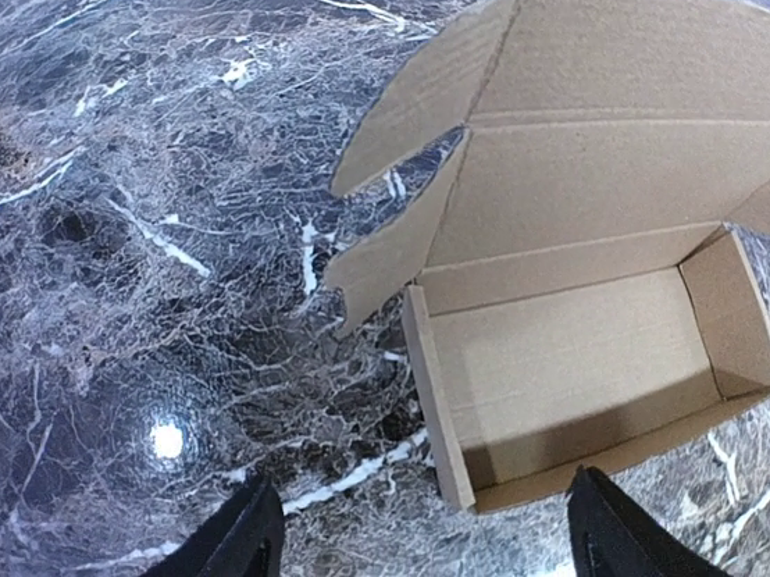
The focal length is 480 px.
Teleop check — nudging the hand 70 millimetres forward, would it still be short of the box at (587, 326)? yes
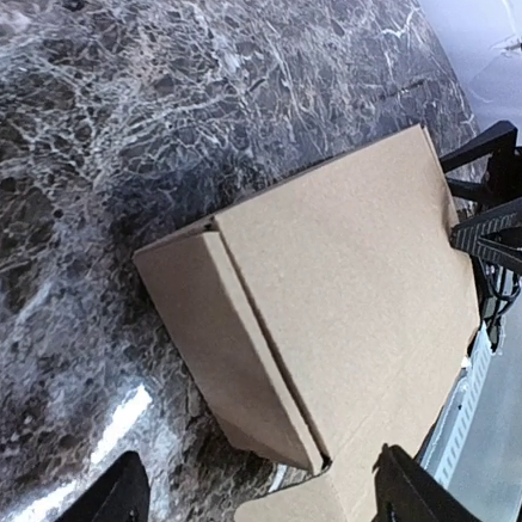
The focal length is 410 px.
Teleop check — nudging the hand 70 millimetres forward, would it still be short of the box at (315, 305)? no
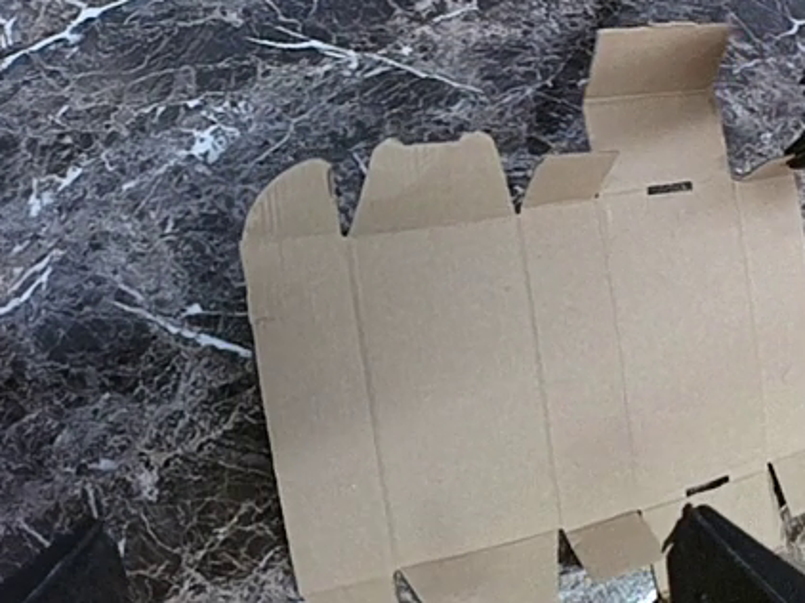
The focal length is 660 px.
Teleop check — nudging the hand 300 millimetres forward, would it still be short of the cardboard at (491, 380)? no
